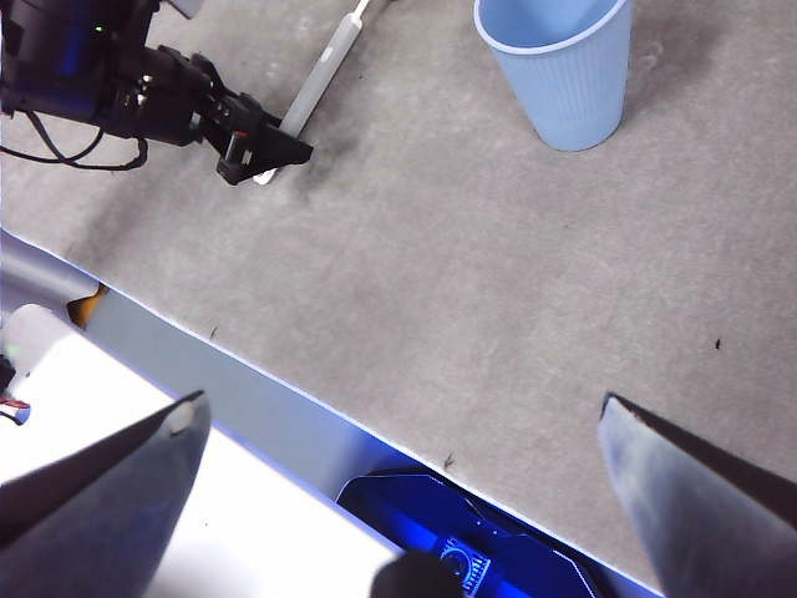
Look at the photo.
Q: Tell me the horizontal and vertical moves to align the end effector with the brush handle near <321, 77>.
A: 74 millimetres to the left and 73 millimetres up
Q: After a 1000 millimetres push forward along its pointing axis, is the end effector still shy of the brush handle near <321, 77>? Yes or no?
A: no
